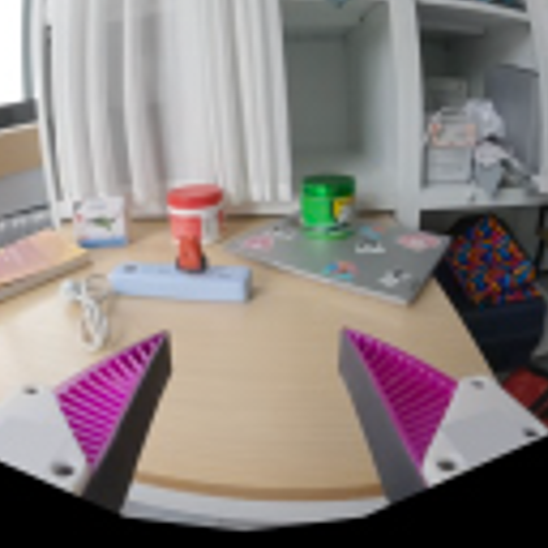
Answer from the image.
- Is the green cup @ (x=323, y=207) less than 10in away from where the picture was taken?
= No
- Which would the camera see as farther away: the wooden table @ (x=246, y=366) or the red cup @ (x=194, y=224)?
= red cup
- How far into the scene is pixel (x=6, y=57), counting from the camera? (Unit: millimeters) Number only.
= 978
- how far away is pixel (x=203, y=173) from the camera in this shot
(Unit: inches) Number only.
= 27
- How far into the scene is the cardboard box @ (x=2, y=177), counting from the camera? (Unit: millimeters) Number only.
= 822
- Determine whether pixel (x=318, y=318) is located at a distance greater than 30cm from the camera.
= Yes
